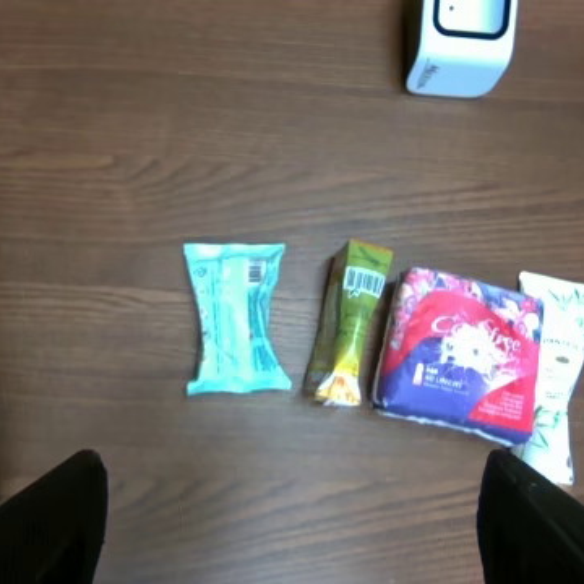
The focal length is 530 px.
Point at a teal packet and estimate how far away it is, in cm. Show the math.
Location: (234, 268)
Edge pixels: (236, 244), (239, 392)
Size in the image = sqrt((239 - 236)^2 + (392 - 244)^2) = 148 px
Physical size ≈ 12.7 cm
Distance from the camera = focal length * physical size / size in the image = 530 * 12.7 / 148 = 45.5 cm
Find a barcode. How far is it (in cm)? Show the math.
Location: (364, 281)
Edge pixels: (344, 279), (384, 284)
Size in the image = sqrt((384 - 344)^2 + (284 - 279)^2) = 40 px
Physical size ≈ 3.3 cm
Distance from the camera = focal length * physical size / size in the image = 530 * 3.3 / 40 = 43.7 cm
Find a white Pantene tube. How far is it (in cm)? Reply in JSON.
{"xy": [568, 299], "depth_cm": 48.9}
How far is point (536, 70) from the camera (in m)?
0.56
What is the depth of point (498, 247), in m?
0.51
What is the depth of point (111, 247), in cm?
46.9
